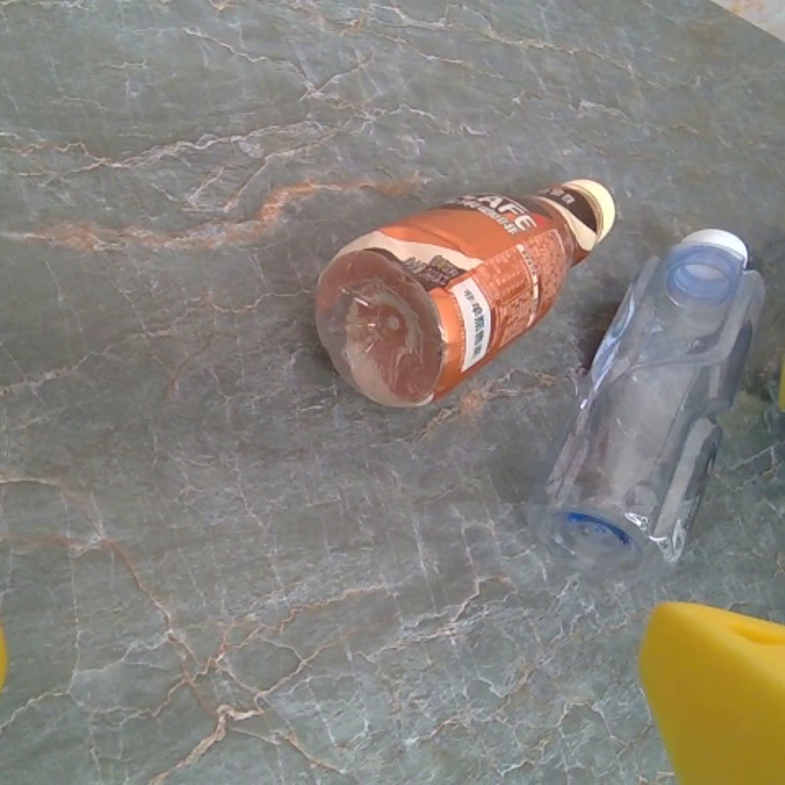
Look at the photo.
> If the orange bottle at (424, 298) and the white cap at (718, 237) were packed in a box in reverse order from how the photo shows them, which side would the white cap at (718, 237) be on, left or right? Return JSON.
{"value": "left"}
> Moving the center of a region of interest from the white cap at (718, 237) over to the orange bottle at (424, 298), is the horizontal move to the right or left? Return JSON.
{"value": "left"}
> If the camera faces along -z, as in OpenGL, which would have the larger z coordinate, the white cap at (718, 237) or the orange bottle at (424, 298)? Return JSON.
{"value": "the orange bottle"}
